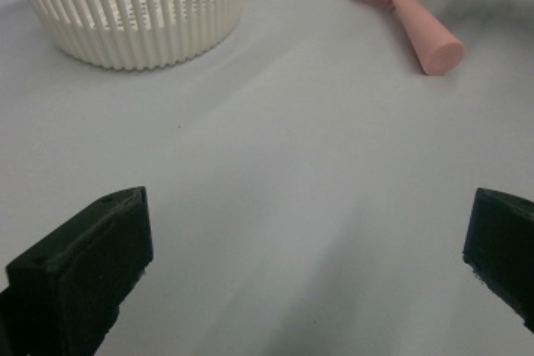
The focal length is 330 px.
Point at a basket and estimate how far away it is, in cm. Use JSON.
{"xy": [121, 33], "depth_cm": 19.2}
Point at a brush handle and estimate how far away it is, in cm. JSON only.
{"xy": [437, 46], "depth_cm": 23.8}
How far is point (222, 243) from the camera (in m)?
0.155
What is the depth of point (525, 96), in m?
0.255
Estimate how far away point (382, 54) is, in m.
0.269
